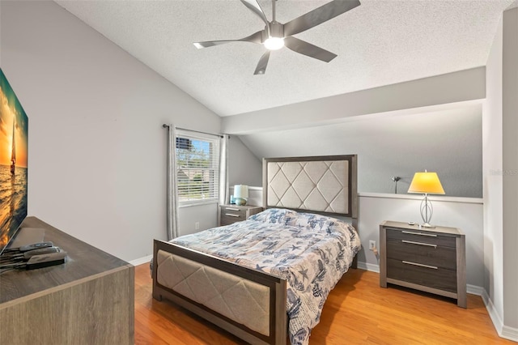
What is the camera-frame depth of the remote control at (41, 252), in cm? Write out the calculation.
Edge pixels: (23, 256), (58, 247)
True size parallel to the image plane: about 15.2 cm
Size in the image = sqrt((58 - 23)^2 + (256 - 247)^2) = 36 px
Focal length: about 250 px
Depth = focal length * true size / size in the image = 250 * 15.2 / 36 = 105.6 cm
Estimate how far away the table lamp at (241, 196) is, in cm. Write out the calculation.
Edge pixels: (240, 184), (240, 205)
True size parallel to the image plane: about 40.1 cm
Size in the image = 205 - 184 = 21 px
Depth = focal length * true size / size in the image = 250 * 40.1 / 21 = 477.4 cm
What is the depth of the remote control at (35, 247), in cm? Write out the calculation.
Edge pixels: (18, 250), (53, 243)
True size parallel to the image plane: about 15.7 cm
Size in the image = sqrt((53 - 18)^2 + (250 - 243)^2) = 36 px
Depth = focal length * true size / size in the image = 250 * 15.7 / 36 = 109.0 cm
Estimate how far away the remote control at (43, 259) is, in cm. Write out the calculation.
Edge pixels: (26, 263), (66, 257)
True size parallel to the image plane: about 15.8 cm
Size in the image = sqrt((66 - 26)^2 + (263 - 257)^2) = 40 px
Depth = focal length * true size / size in the image = 250 * 15.8 / 40 = 98.8 cm
